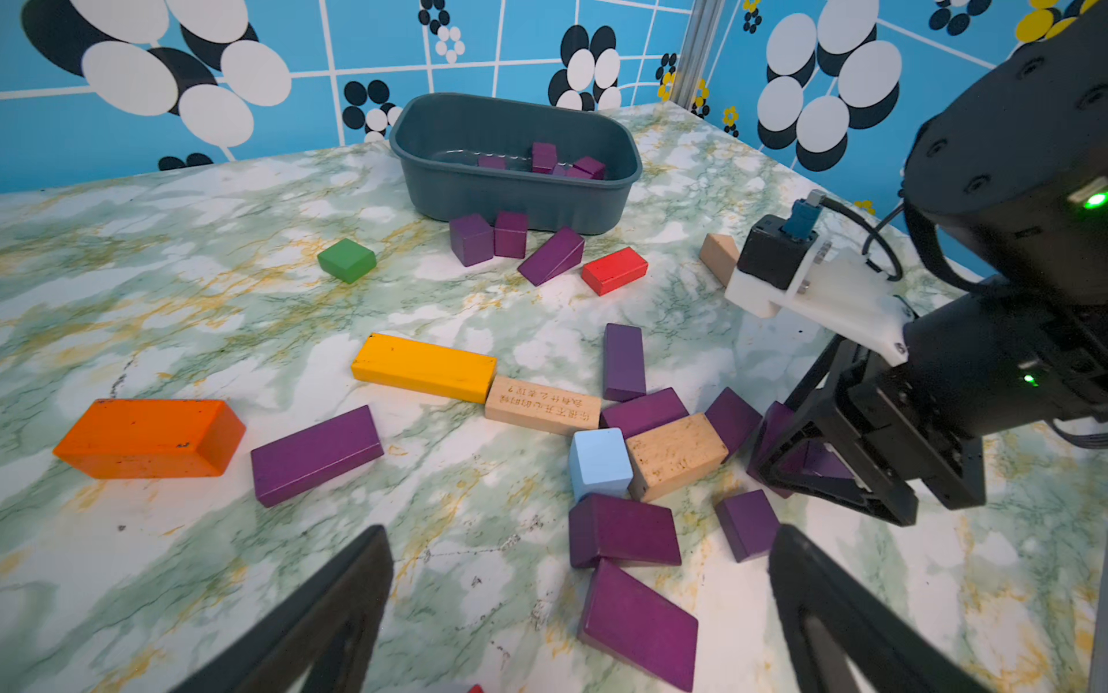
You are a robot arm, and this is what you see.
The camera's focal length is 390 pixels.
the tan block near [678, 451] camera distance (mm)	236
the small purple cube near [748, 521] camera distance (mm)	229
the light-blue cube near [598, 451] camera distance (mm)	227
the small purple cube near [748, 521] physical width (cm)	3
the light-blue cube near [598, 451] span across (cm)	3
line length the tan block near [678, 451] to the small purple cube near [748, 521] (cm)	5
